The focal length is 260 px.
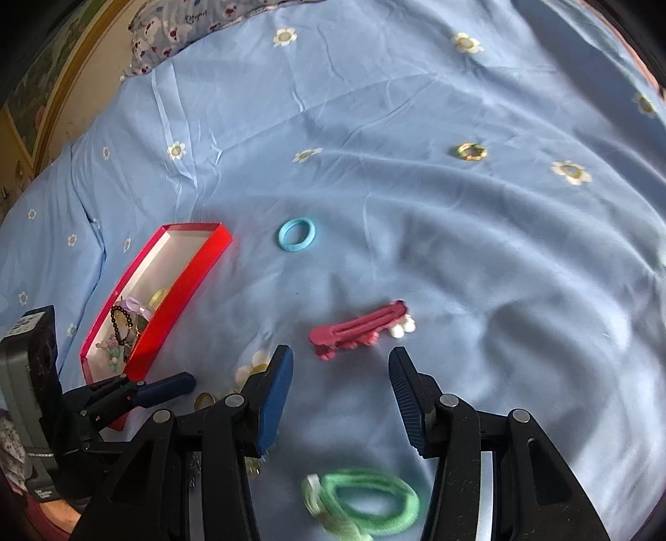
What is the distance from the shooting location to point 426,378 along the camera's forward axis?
0.090 metres

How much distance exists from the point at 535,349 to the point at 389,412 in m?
0.081

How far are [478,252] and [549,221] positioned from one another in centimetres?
6.2

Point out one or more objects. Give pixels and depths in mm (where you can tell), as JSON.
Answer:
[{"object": "patterned pillow", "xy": [175, 29]}, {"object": "small gold ring", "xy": [471, 151]}, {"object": "green hair tie", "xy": [366, 495]}, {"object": "pink hair clip", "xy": [357, 328], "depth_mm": 143}]

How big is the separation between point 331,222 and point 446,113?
0.239 metres

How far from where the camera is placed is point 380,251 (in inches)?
7.07

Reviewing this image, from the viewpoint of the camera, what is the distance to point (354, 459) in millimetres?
104

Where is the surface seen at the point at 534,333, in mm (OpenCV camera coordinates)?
(102, 25, 103)

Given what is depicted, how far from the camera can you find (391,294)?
0.157 metres

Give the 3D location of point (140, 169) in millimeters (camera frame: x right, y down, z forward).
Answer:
(-495, -290, 449)

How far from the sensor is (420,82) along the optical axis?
0.281 metres

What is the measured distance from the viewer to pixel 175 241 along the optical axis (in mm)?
371

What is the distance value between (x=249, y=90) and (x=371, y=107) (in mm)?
252

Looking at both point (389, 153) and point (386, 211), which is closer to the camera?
point (386, 211)

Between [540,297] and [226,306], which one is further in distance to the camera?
[226,306]

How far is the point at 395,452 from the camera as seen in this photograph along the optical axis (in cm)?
9.9

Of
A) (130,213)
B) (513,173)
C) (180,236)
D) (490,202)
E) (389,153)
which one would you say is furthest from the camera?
(130,213)

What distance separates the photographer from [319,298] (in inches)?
7.09
